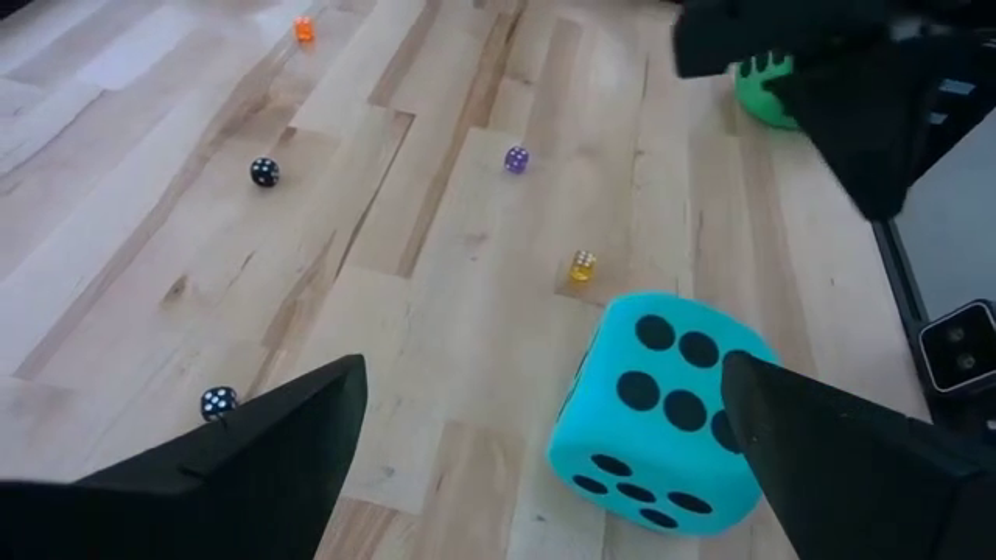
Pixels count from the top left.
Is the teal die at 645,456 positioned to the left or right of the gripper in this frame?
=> Right!
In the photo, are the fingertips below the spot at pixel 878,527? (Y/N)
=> N
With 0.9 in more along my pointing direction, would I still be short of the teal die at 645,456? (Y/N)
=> Y
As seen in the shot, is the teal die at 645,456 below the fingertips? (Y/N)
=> Y
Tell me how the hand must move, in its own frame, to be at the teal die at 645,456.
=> Right 1.7 in, down 2.7 in, forward 2.2 in
